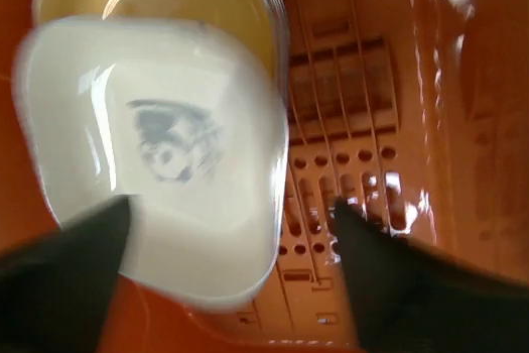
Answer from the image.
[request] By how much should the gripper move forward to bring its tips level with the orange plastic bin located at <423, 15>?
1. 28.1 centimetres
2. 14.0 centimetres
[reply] 2. 14.0 centimetres
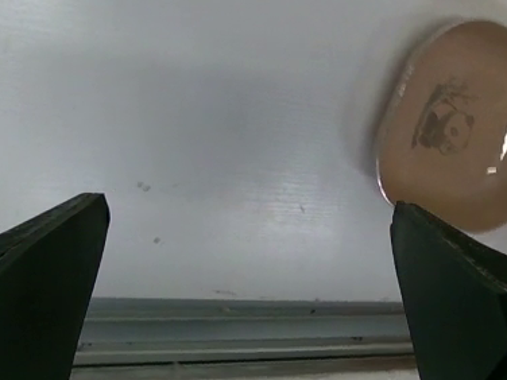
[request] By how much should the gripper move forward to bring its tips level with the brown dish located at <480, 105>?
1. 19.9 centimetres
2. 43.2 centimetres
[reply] 1. 19.9 centimetres
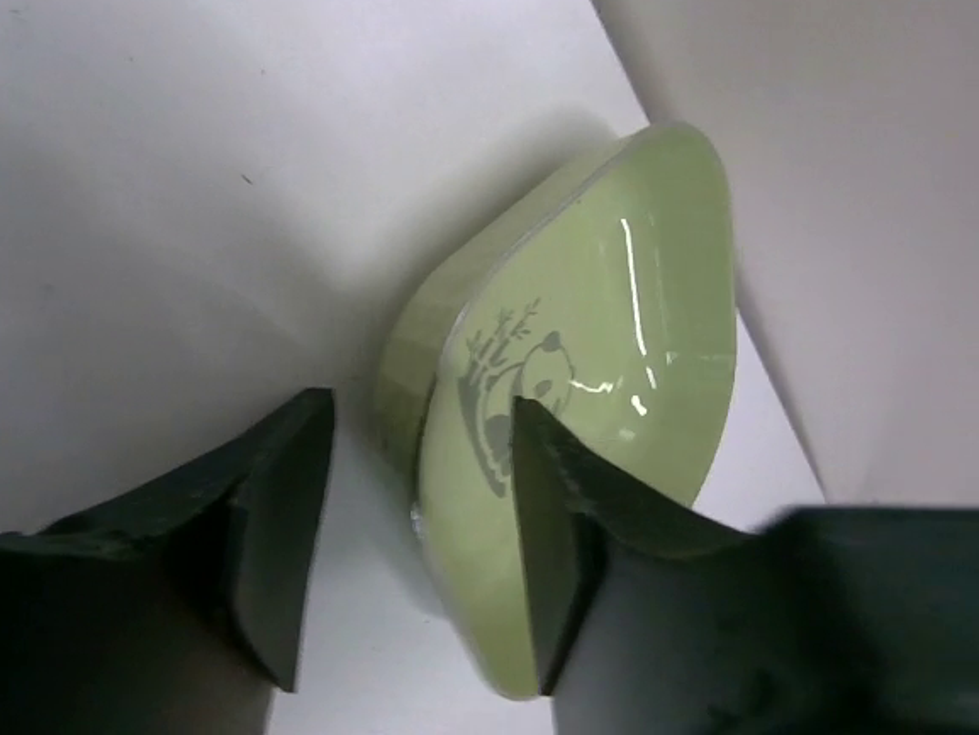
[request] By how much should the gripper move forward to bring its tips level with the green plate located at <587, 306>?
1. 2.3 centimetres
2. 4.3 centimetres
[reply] 2. 4.3 centimetres
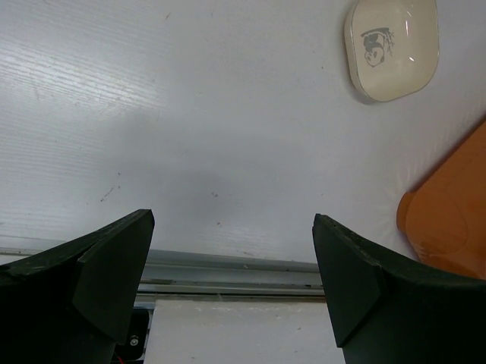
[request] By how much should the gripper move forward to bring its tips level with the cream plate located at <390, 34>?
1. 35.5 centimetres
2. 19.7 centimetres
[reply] 1. 35.5 centimetres
